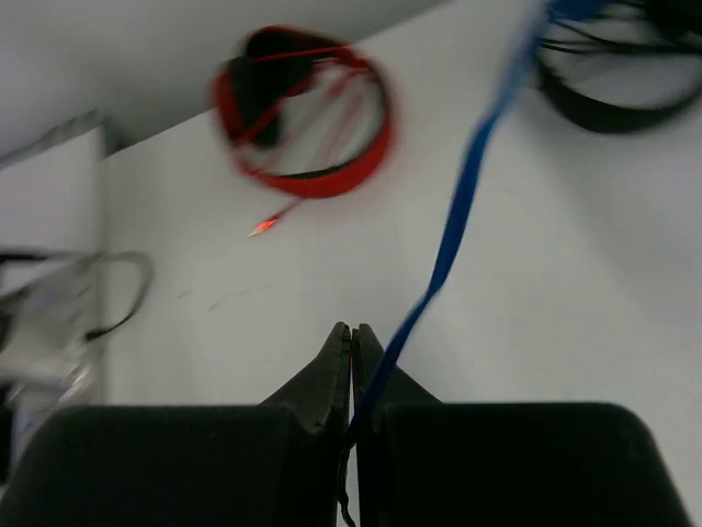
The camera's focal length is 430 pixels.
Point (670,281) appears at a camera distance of 0.32 m.
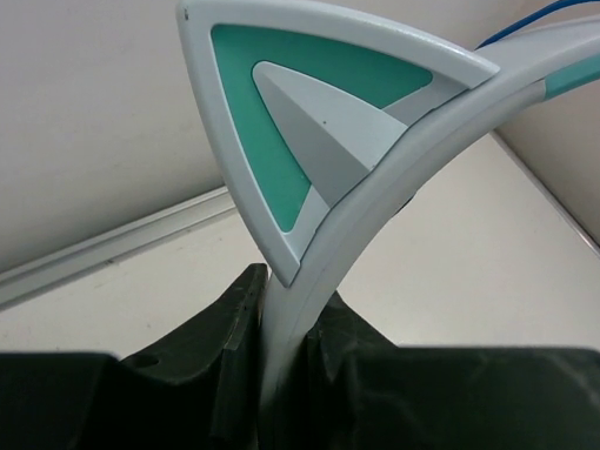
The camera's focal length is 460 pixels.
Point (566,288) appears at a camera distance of 0.73 m.
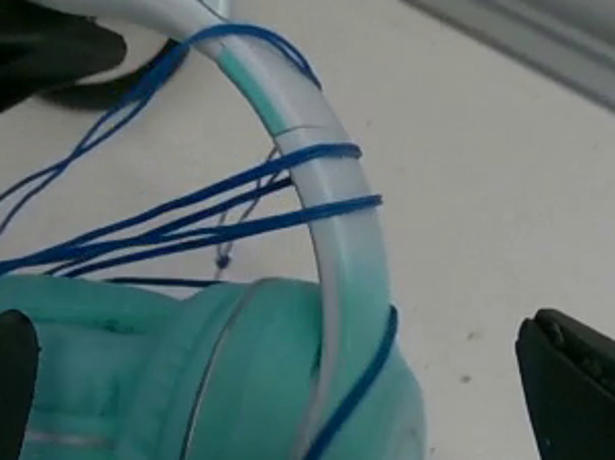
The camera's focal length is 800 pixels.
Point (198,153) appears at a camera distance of 0.56 m.
